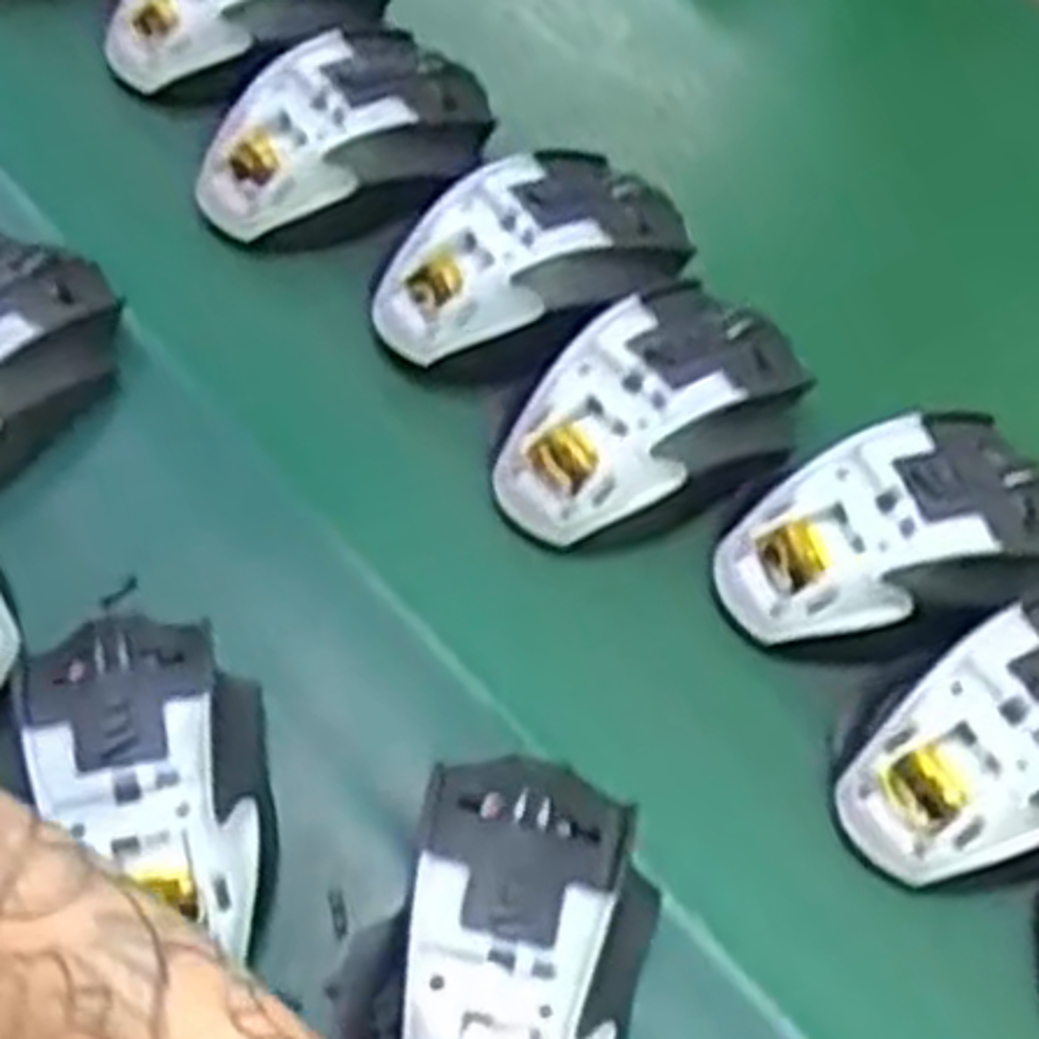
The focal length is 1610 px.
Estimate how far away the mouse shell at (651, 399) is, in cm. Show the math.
Endpoints: (494, 503), (784, 334)
Actual size ≈ 11.3 cm
Size in pixels = √((784 - 494)² + (503 - 334)²) = 336 px
Distance from the camera = focal length × actual size / size in pixels = 1610 × 11.3 / 336 = 54.1 cm
